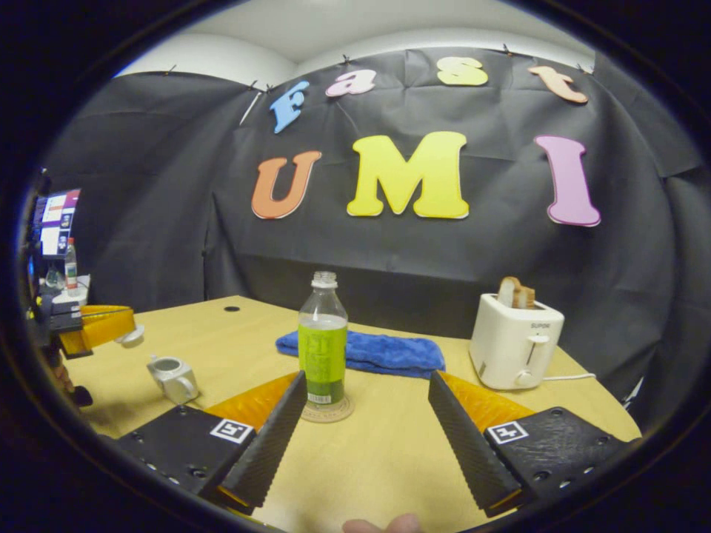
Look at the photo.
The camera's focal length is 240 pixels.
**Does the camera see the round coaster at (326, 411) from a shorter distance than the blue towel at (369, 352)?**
Yes.

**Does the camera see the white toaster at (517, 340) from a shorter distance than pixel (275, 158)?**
Yes.

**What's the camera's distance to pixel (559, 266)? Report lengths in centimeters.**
Approximately 43.4 centimeters.

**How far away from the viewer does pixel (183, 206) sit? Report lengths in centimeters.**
Approximately 91.9 centimeters.

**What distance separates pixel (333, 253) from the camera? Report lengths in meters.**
Approximately 0.732 meters.

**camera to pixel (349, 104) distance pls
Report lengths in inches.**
Approximately 29.7 inches.

